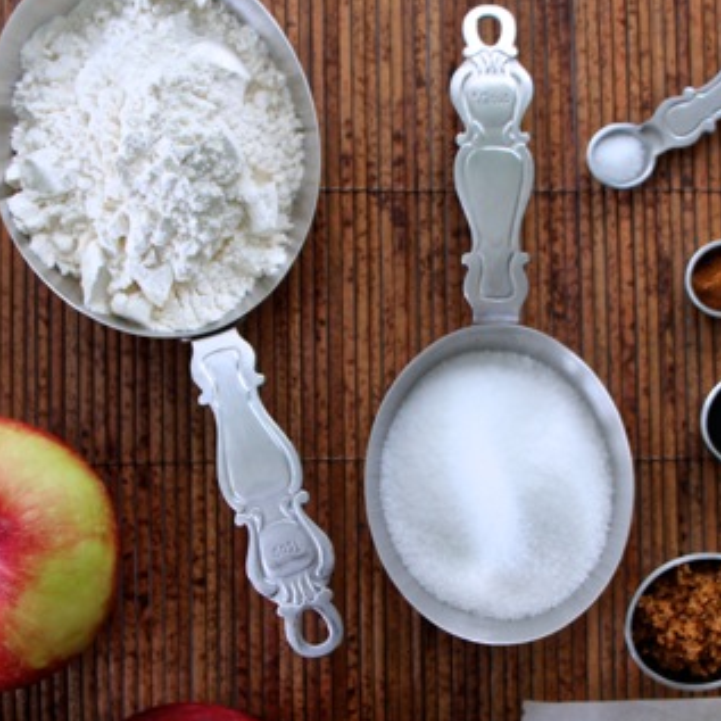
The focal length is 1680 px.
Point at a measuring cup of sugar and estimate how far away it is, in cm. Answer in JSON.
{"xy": [499, 415], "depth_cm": 46.9}
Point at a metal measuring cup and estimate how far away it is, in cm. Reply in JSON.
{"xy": [499, 324], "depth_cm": 47.7}
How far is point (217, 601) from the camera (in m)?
0.490
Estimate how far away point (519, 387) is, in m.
0.474
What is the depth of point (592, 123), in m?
0.494
